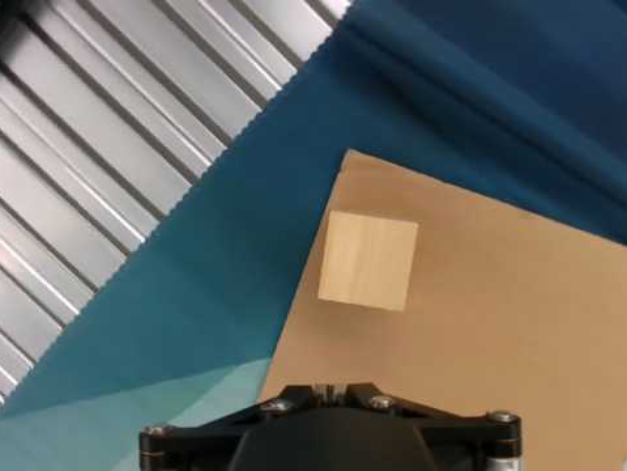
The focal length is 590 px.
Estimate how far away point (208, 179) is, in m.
0.458
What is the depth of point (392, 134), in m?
0.449
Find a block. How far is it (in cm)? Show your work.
Pixel: (371, 242)
Opposite edges: (361, 304), (374, 216)
Apparent size = sqrt((374 - 361)^2 + (304 - 216)^2) = 89 px
Real size ≈ 6.0 cm
Depth = focal length * real size / apparent size = 590 * 6.0 / 89 = 39.8 cm
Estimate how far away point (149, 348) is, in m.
0.473
